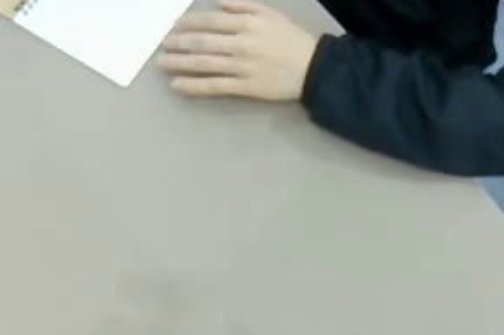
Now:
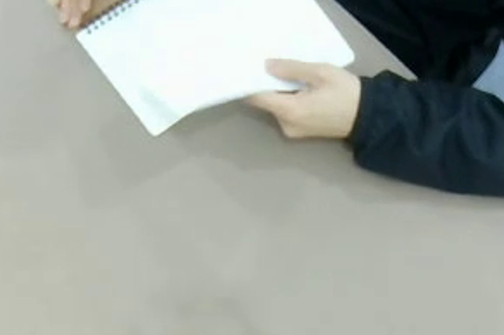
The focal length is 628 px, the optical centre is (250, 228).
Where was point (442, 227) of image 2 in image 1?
[411, 243]
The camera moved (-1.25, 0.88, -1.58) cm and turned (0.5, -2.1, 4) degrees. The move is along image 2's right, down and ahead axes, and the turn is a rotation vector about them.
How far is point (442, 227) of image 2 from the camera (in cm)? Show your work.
Same point in image 1: (411, 243)
Lens distortion: too large to triangulate
Depth by eye ≈ 58.4 cm
